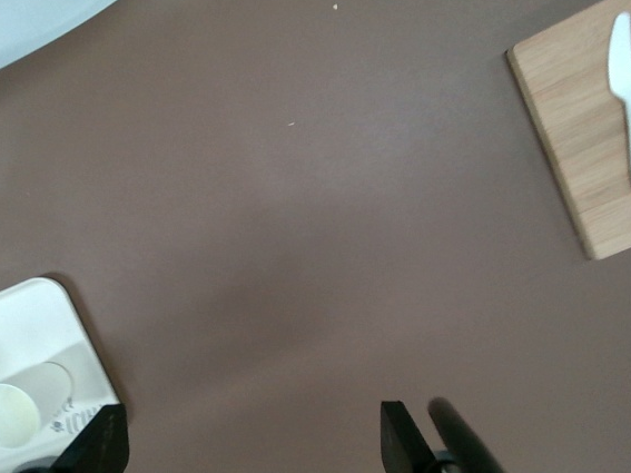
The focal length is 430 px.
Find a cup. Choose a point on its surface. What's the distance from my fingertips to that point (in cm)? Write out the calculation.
Where the fingertips would meet: pixel (253, 409), depth: about 16.4 cm
Cup: pixel (5, 414), depth: about 48.4 cm
Forward = object depth - fingertip depth = 48.4 - 16.4 = 32.0 cm
Right of the fingertips: about -30.3 cm
Down from the fingertips: about 12.5 cm
Total distance = sqrt(forward^2 + right^2 + down^2) = sqrt(32.0^2 + (-30.3)^2 + 12.5^2) = 45.8 cm
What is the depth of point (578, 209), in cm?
44.2
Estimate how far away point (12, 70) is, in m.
0.484
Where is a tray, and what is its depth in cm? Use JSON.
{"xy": [35, 317], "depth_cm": 52.4}
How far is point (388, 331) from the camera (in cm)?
49.2
